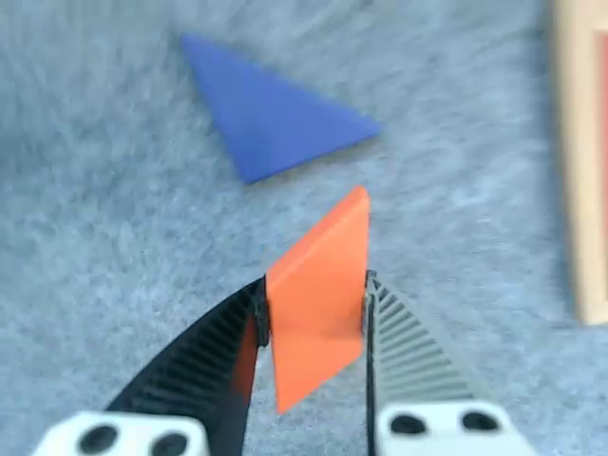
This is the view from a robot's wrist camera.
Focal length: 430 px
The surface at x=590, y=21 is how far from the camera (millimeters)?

116 mm.

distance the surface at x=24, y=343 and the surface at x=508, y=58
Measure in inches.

8.3 in.

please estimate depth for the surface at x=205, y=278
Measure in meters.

0.163 m.

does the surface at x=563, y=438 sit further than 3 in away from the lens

Yep.

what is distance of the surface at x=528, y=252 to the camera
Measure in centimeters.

15.5 cm.

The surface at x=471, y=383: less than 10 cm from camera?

Yep.

